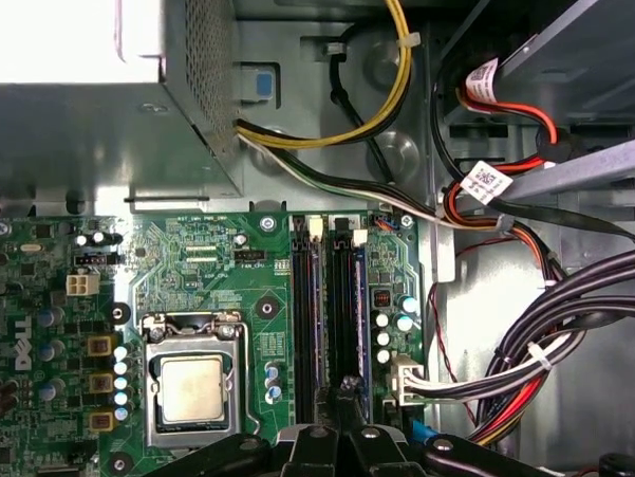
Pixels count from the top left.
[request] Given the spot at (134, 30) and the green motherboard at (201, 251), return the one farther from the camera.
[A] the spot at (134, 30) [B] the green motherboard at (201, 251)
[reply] [B] the green motherboard at (201, 251)
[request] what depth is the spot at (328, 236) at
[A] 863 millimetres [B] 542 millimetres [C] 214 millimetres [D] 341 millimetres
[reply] [C] 214 millimetres
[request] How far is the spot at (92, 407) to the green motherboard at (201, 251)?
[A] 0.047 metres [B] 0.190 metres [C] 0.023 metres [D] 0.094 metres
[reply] [D] 0.094 metres
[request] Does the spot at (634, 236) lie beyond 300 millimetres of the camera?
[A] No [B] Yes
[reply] [A] No
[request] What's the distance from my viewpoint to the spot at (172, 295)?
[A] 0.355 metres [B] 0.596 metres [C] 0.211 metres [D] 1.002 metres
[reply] [C] 0.211 metres
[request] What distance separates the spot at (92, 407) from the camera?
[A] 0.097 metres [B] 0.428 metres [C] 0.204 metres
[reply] [C] 0.204 metres
